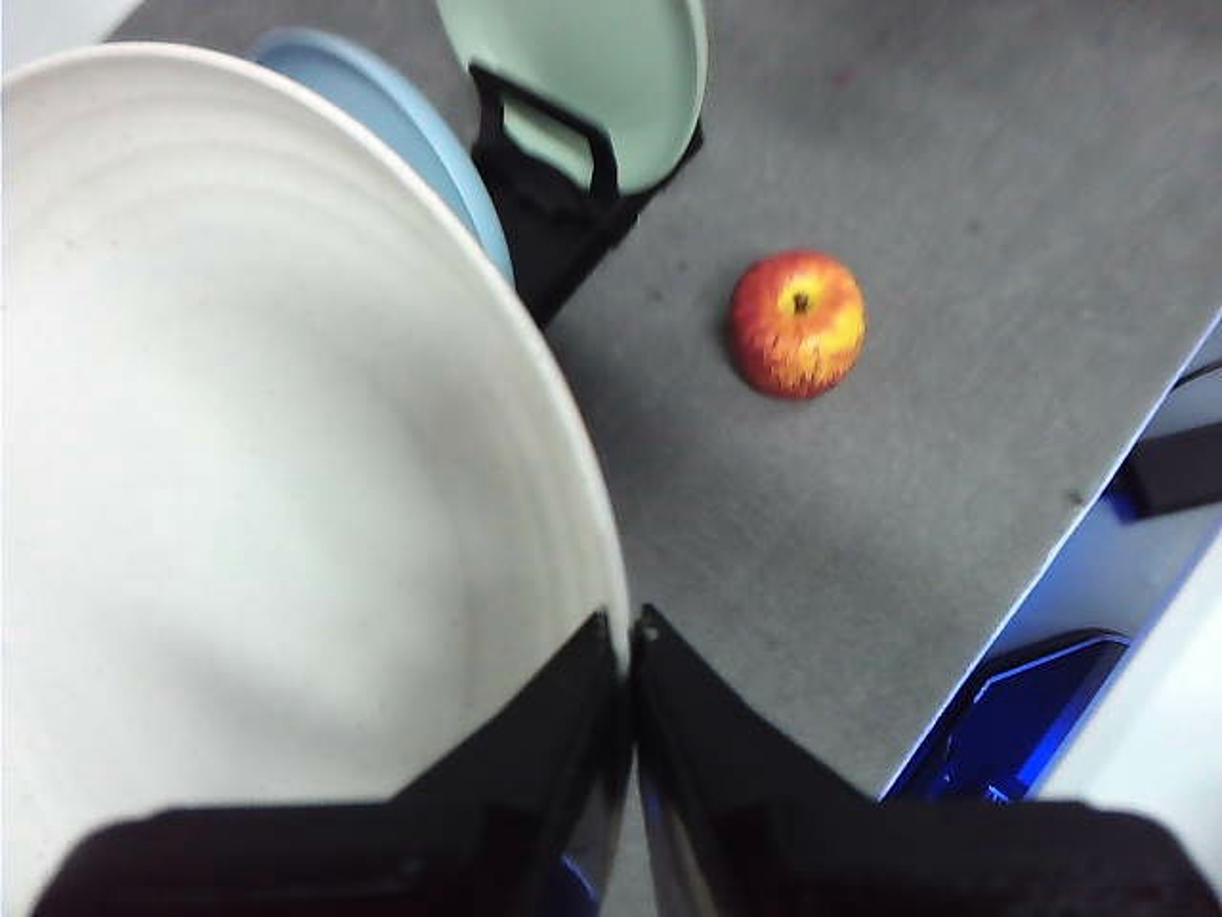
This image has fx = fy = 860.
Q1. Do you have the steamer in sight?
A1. no

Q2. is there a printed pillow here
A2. no

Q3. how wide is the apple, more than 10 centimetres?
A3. no

